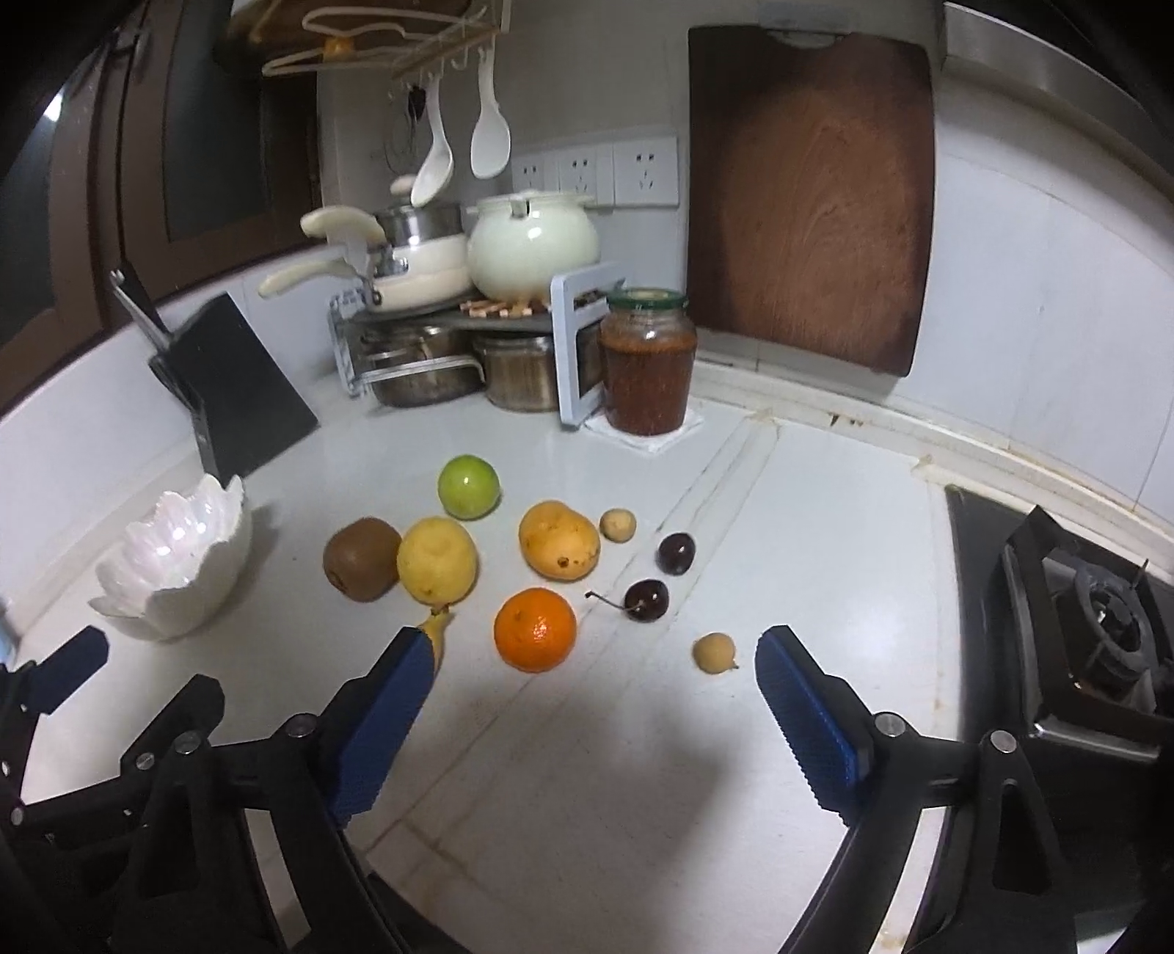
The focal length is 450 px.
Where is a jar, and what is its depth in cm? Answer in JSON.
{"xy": [648, 362], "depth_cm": 42.0}
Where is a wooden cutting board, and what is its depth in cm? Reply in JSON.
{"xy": [815, 197], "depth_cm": 33.7}
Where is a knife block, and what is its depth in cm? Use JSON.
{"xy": [235, 396], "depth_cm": 40.9}
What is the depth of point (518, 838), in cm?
16.9
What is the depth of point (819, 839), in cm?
15.4
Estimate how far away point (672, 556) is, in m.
0.303
